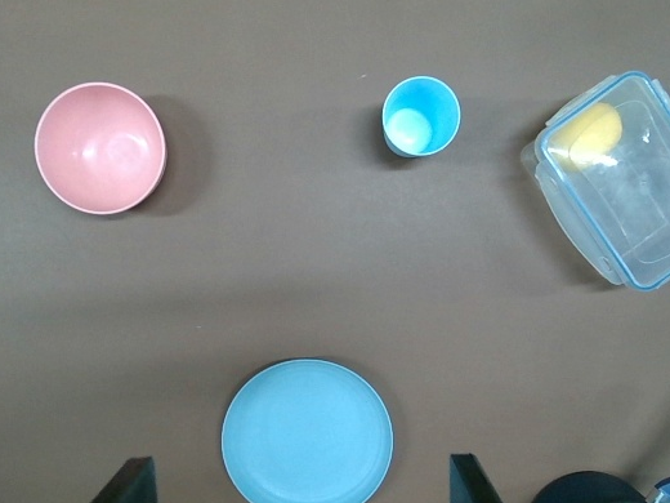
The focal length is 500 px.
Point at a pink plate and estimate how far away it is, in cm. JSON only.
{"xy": [98, 139], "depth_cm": 55.6}
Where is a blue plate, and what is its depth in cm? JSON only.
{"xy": [307, 427], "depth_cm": 60.1}
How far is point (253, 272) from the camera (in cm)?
58.6
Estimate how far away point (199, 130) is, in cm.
57.0
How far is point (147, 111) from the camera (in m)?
0.53
